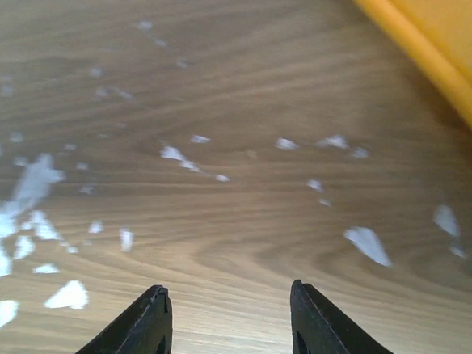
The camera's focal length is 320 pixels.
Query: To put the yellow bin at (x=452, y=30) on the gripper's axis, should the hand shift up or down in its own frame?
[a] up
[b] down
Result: [a]
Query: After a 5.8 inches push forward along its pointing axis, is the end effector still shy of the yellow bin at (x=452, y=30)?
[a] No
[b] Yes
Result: [a]
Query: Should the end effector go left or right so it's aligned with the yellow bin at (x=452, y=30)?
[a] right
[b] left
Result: [a]
